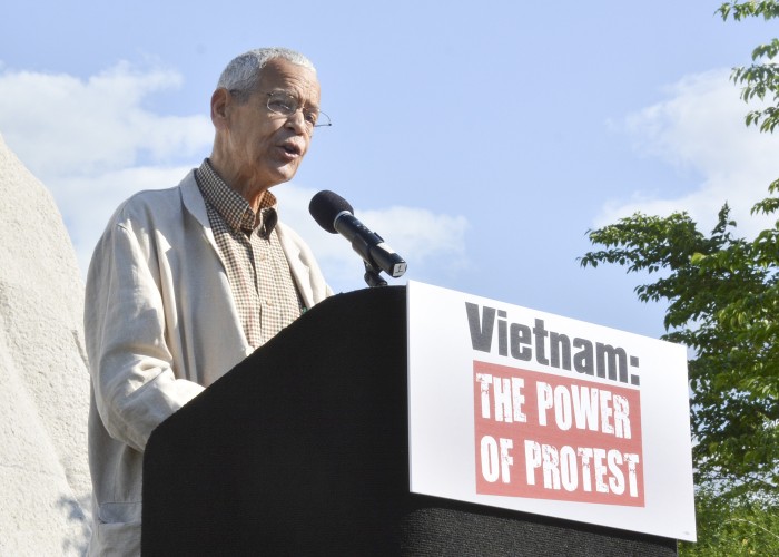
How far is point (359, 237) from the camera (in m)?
4.836
